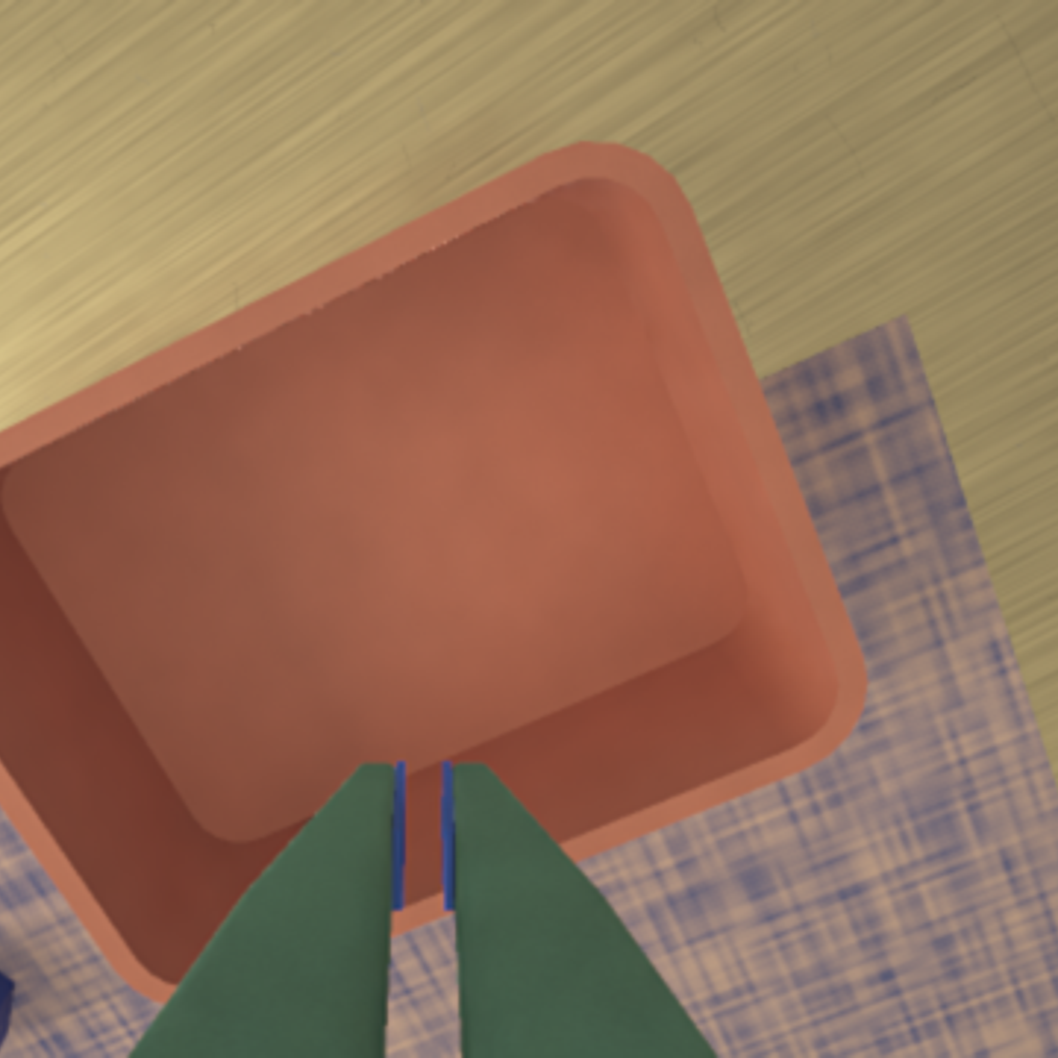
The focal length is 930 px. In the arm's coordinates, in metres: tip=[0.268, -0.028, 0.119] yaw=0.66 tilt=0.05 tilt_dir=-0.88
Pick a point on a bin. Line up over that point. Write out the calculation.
Bin: at (380, 565)
Going straight down, the gripper lands at: (423, 570)
Error right in the image ≈ -0.012 m
Error up in the image ≈ 0.002 m
Image right, in the arm's axes = (cos(yaw), sin(yaw)) = (cos(0.66), sin(0.66)) = (0.790, 0.613)
Image up, in the arm's axes = (-sin(yaw), cos(yaw)) = (-0.613, 0.790)
Move = error right * image right + error up * image up = -0.012 * (0.790, 0.613) + 0.002 * (-0.613, 0.790) = (-0.011, -0.006) m
Target = tip + move = (0.268, -0.028) + (-0.011, -0.006) = (0.257, -0.034) m
Distance to move = sqrt((-0.011)^2 + (-0.006)^2) = 0.013 m
Lined up to begin with (within 0.02 m)? 0.013 < 0.02, so yes
